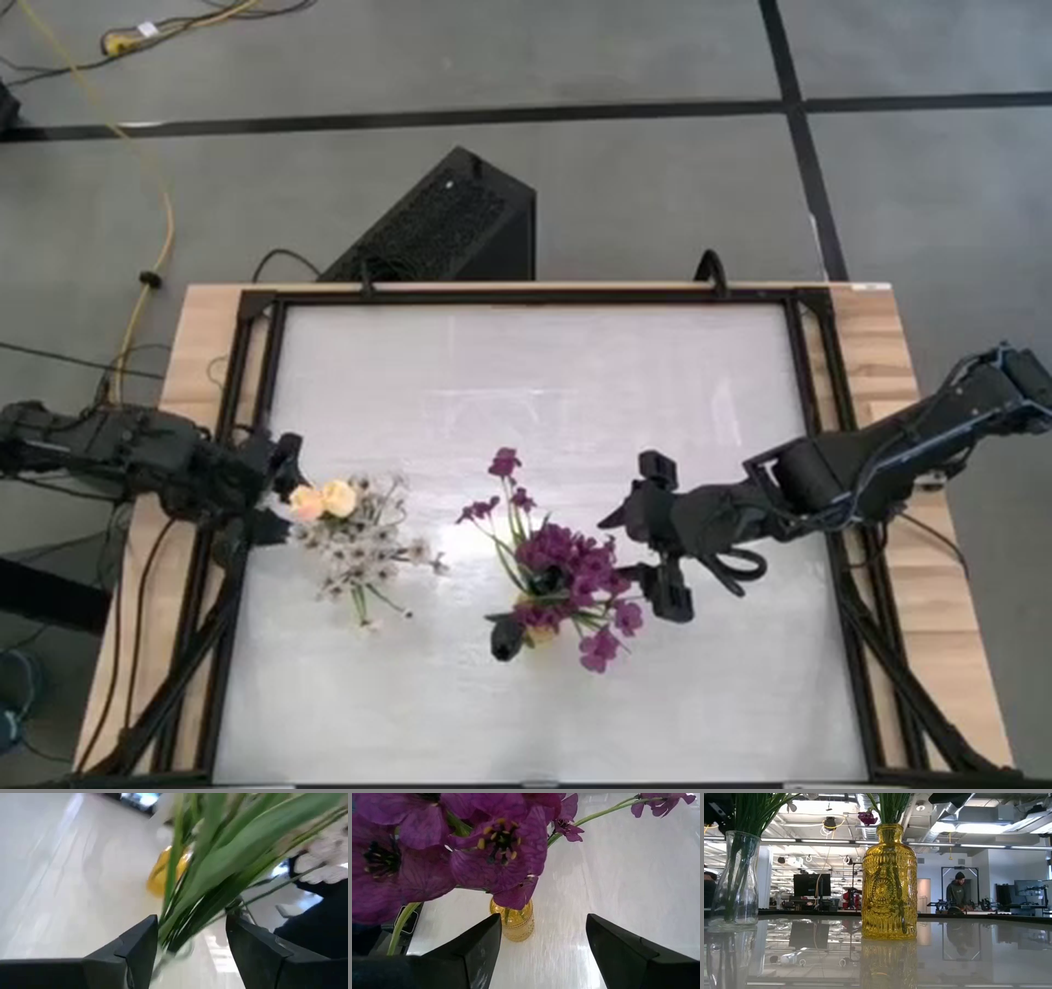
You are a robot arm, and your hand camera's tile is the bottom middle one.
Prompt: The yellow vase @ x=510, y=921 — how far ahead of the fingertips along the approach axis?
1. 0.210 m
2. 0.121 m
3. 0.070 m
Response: 2. 0.121 m

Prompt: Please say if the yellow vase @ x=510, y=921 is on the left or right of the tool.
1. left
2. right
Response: 1. left

